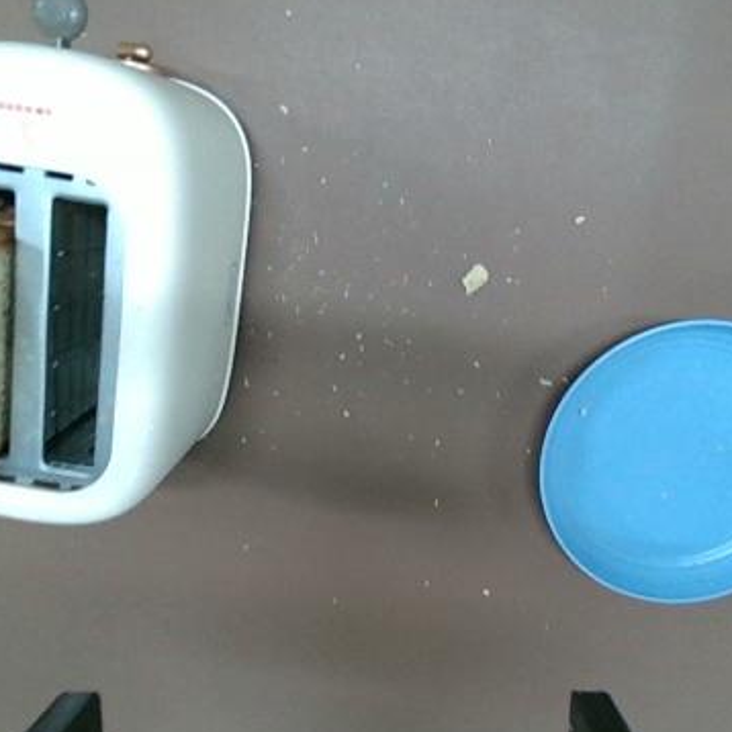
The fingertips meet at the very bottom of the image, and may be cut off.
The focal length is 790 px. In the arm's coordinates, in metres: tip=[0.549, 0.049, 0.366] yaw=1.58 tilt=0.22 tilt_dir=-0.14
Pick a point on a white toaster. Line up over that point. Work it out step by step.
White toaster: pixel (168, 217)
Going straight down, the gripper lands at: (391, 331)
Offset right in the picture: about -0.093 m
Offset up in the picture: about 0.085 m
Picture right, in the arm's axes = (cos(yaw), sin(yaw)) = (cos(1.58), sin(1.58)) = (-0.009, 1.000)
Picture up, in the arm's axes = (-sin(yaw), cos(yaw)) = (-1.000, -0.009)
Move = offset right * picture right + offset up * picture up = -0.093 * (-0.009, 1.000) + 0.085 * (-1.000, -0.009) = (-0.084, -0.094) m
New position = tip + move = (0.549, 0.049) + (-0.084, -0.094) = (0.465, -0.045) m
Distance to move = sqrt((-0.084)^2 + (-0.094)^2) = 0.126 m
Lined up already (within 0.02 m)? 0.126 >= 0.02, so no
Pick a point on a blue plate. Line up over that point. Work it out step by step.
Blue plate: pixel (688, 463)
Going straight down, the gripper lands at: (391, 331)
Offset right in the picture: about 0.200 m
Offset up in the picture: about -0.092 m
Picture right, in the arm's axes = (cos(yaw), sin(yaw)) = (cos(1.58), sin(1.58)) = (-0.009, 1.000)
Picture up, in the arm's axes = (-sin(yaw), cos(yaw)) = (-1.000, -0.009)
Move = offset right * picture right + offset up * picture up = 0.200 * (-0.009, 1.000) + (-0.092) * (-1.000, -0.009) = (0.090, 0.201) m
New position = tip + move = (0.549, 0.049) + (0.090, 0.201) = (0.639, 0.250) m
Distance to move = sqrt(0.090^2 + 0.201^2) = 0.220 m
Lined up already (within 0.02 m)? 0.220 >= 0.02, so no
